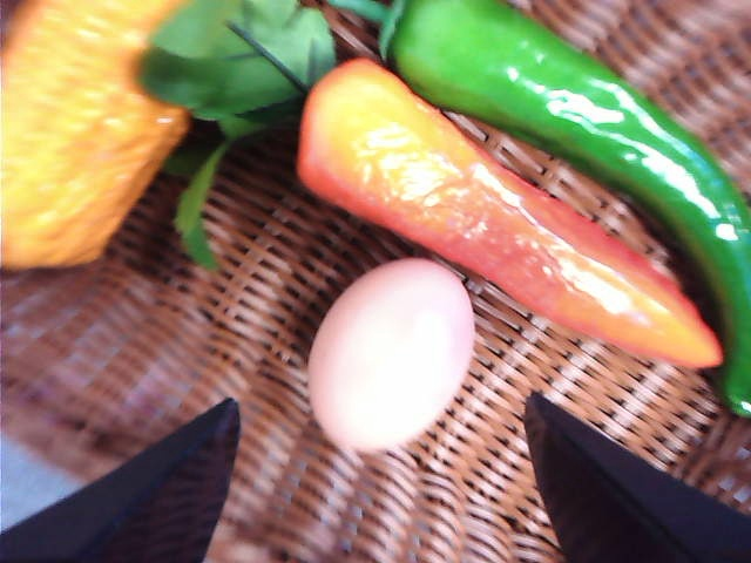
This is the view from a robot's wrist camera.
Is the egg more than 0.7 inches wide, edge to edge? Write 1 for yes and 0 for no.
1
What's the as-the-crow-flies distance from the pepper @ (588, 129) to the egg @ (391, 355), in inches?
3.1
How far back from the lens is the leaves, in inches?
5.3
